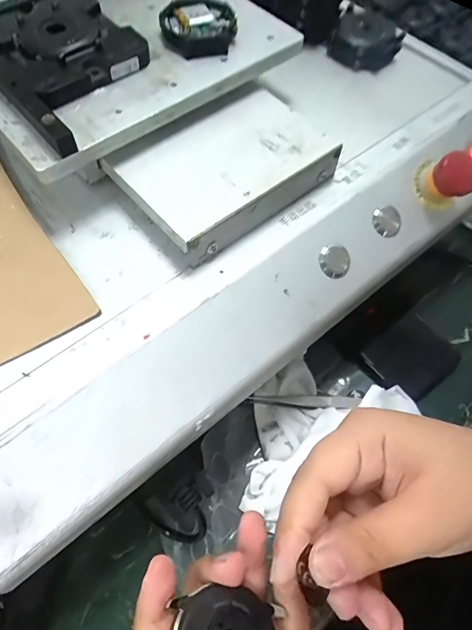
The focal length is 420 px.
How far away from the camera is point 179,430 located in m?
0.222

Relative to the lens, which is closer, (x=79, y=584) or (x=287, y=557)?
(x=287, y=557)

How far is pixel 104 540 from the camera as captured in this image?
294 millimetres

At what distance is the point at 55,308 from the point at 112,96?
5.22 inches

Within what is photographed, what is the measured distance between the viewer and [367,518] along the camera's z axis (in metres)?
0.172

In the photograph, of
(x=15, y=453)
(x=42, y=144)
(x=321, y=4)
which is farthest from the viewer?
(x=321, y=4)

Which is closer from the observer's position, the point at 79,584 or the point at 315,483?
the point at 315,483

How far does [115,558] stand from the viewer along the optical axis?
292 mm

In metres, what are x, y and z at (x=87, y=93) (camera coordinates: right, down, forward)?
(-0.089, -0.132, 0.252)

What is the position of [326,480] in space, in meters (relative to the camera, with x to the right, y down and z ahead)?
(0.038, 0.069, 0.176)

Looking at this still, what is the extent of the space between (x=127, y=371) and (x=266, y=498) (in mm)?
160

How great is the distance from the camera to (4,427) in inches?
7.72

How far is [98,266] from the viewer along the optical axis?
24.1 centimetres

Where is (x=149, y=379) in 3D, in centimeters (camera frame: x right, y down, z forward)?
(-4.6, 3.4, 21.8)

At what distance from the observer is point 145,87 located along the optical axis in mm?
258

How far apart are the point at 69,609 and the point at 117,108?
322mm

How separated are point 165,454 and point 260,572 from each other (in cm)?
7.2

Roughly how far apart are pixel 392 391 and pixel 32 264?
0.944 feet

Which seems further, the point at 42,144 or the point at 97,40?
the point at 97,40

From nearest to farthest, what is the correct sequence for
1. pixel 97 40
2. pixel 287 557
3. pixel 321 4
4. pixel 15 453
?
1. pixel 287 557
2. pixel 15 453
3. pixel 97 40
4. pixel 321 4

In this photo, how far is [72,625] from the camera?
0.887 feet

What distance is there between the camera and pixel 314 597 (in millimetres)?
162

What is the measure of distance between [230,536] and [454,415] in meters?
0.213
